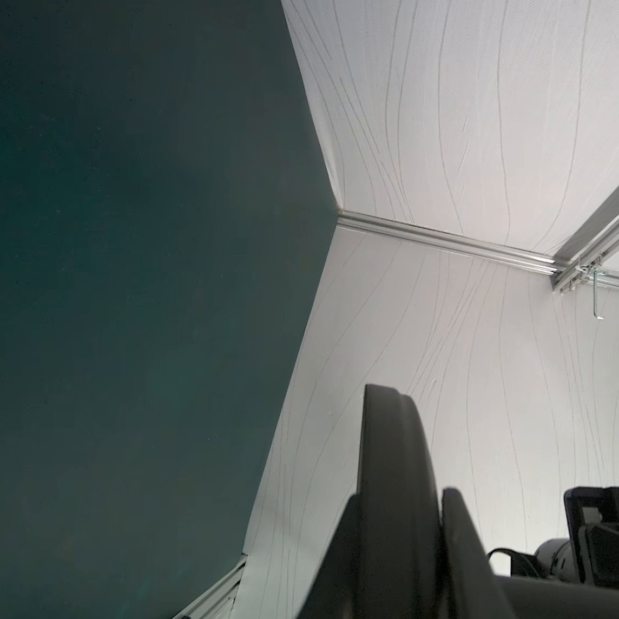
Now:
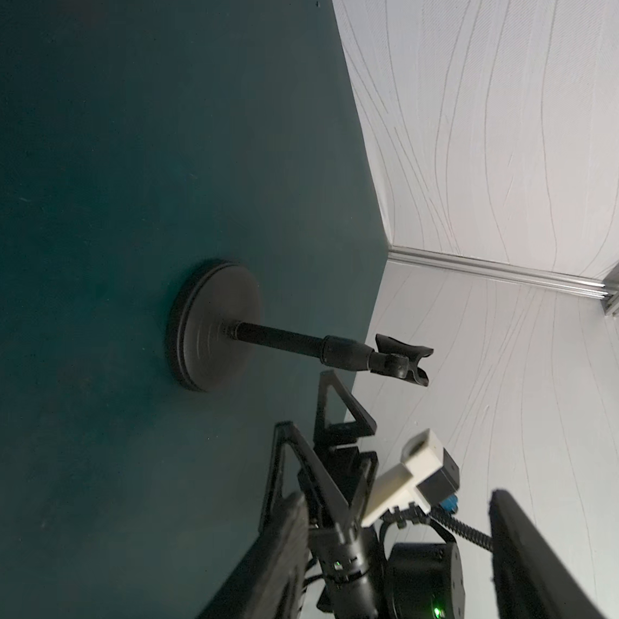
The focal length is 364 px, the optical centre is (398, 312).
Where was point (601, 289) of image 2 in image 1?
[551, 265]
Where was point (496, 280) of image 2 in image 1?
[450, 252]
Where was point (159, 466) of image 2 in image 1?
[30, 473]
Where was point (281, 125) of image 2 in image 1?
[186, 61]
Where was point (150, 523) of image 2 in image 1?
[22, 537]
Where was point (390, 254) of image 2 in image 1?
[340, 219]
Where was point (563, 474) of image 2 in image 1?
[504, 445]
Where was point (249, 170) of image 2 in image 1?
[141, 114]
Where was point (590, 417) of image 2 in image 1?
[532, 390]
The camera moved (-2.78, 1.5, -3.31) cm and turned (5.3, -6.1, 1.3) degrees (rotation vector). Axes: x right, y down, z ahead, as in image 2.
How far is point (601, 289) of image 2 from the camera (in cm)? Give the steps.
Same point in image 1: (551, 265)
Lens distortion: small
Without the rotation = (551, 265) rotated by (-5.3, 6.1, -1.3) degrees = (597, 293)
Parallax in x = 597 - 601 = -4 px, too small to triangulate
Depth by eye ~ 84.8 cm
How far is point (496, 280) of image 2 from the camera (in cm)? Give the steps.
Same point in image 1: (450, 252)
Lens distortion: small
Without the rotation = (450, 252) rotated by (-5.3, 6.1, -1.3) degrees = (488, 284)
Parallax in x = 488 - 496 = -8 px, too small to triangulate
Depth by eye ~ 90.8 cm
